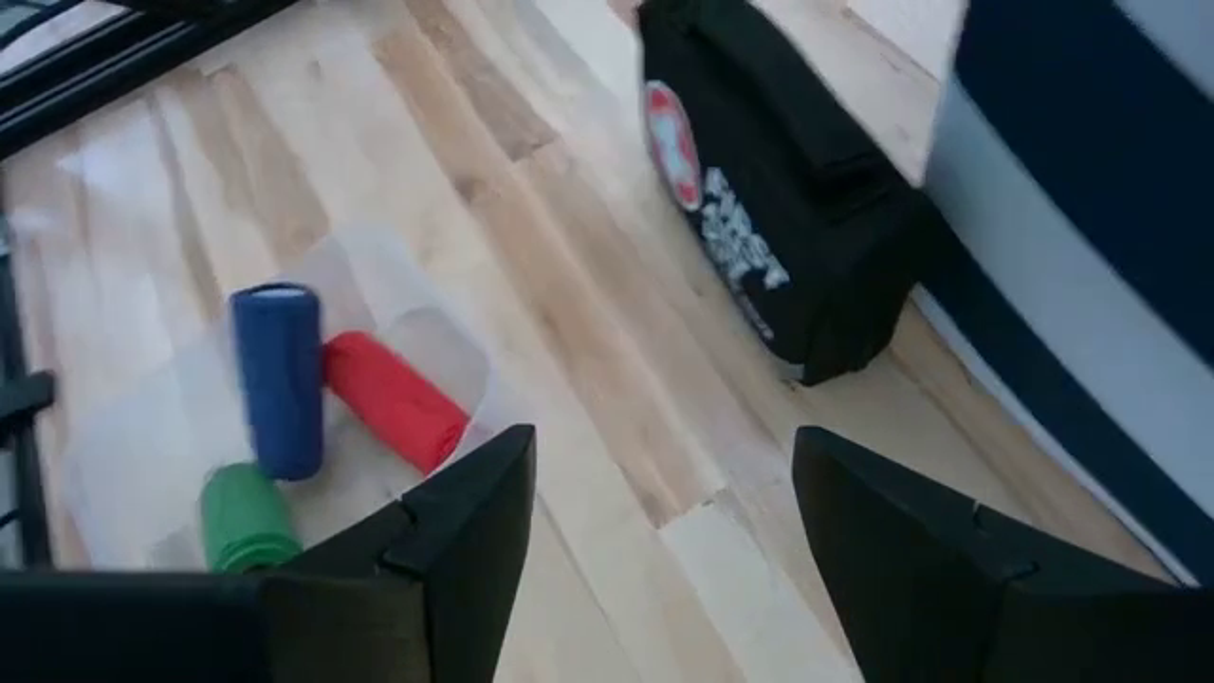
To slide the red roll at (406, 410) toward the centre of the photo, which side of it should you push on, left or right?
left
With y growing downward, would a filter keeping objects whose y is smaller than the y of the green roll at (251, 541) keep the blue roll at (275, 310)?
yes
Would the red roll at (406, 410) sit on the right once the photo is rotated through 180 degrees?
yes
